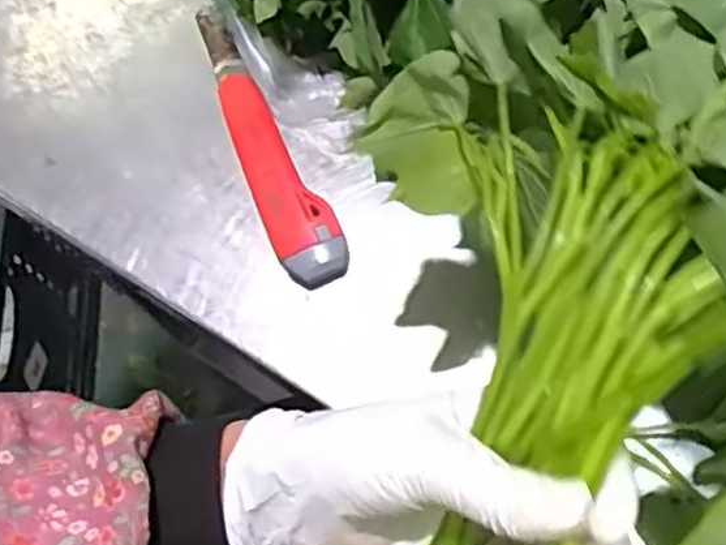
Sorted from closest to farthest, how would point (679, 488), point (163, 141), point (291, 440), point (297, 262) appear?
point (291, 440), point (679, 488), point (297, 262), point (163, 141)

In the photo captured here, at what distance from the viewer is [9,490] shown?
318 mm

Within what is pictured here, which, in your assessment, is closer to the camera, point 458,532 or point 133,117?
point 458,532

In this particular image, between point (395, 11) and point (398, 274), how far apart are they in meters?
0.139

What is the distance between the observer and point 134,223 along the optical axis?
1.654ft

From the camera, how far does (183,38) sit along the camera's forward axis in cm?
54.0

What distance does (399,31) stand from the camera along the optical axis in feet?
1.429

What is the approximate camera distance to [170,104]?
523 millimetres

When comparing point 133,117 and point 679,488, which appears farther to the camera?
point 133,117

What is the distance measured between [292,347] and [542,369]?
0.709ft

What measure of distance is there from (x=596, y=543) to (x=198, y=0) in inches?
16.65

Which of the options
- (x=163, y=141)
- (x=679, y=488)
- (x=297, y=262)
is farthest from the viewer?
(x=163, y=141)

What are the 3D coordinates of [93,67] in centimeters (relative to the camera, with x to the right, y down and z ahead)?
(-16.4, -12.6, 54.0)

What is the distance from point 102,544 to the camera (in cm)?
30.3

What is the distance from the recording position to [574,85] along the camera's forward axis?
30.1cm

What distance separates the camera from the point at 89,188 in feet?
1.714

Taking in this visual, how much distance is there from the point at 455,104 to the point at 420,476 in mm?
146

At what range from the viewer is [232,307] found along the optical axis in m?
0.483

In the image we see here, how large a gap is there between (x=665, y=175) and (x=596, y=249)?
0.119 feet

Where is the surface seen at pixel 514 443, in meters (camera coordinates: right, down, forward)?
(0.052, 0.059, 0.293)

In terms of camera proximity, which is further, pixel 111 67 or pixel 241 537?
pixel 111 67

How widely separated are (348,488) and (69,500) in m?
0.106

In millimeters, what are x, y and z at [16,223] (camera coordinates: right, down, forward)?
(-428, -61, 1105)
